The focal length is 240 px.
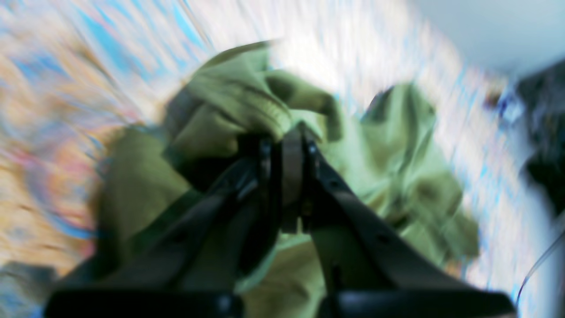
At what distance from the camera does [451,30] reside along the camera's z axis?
2.038ft

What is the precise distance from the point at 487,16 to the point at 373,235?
79.5 centimetres

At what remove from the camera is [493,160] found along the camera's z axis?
654 millimetres

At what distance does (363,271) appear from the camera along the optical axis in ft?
0.199

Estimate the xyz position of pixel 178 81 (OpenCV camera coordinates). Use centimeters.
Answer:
(-10.3, -7.6, 22.7)

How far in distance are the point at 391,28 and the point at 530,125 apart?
1018 millimetres

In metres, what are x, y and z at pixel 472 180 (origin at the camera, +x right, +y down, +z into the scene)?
(0.419, 0.044, 0.538)

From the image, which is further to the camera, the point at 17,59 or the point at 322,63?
the point at 322,63

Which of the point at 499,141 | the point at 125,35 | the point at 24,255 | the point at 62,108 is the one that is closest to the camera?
the point at 24,255

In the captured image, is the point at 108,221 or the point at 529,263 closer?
the point at 108,221

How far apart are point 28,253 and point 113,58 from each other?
15.6cm

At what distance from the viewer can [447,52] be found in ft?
2.254

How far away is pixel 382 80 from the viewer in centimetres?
44.2

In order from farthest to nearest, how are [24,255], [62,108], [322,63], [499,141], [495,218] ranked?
[499,141]
[495,218]
[322,63]
[62,108]
[24,255]

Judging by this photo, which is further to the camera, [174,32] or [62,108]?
[174,32]

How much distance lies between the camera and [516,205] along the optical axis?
65.2cm

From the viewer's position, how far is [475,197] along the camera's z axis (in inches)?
20.39

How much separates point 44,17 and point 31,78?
5.6cm

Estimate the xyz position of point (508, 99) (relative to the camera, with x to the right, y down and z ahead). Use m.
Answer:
(0.727, -0.205, 0.777)

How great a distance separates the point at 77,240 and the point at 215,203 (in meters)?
0.143

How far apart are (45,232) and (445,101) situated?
0.723 metres

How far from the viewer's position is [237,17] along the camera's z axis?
29.2 cm

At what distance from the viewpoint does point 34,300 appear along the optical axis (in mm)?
136
